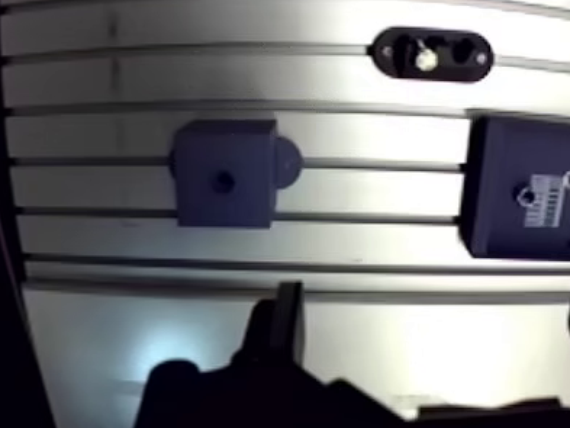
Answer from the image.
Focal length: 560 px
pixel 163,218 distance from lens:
520mm
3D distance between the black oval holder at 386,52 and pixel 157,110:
207mm
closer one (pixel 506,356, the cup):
no cup in this image
